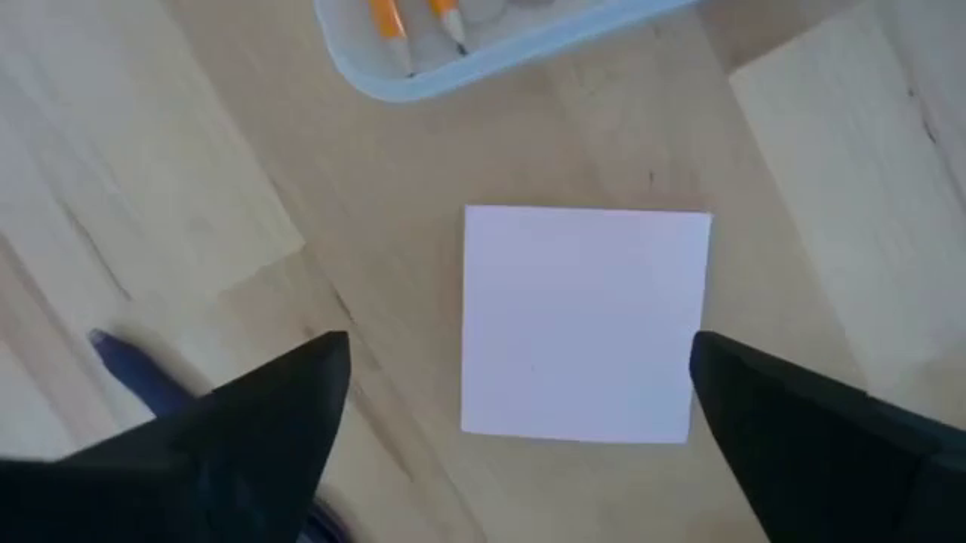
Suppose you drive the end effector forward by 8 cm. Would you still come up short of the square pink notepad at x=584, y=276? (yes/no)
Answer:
No
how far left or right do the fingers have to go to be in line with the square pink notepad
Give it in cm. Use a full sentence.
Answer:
The TCP must translate sideways to align with the square pink notepad, by 2.3 cm right.
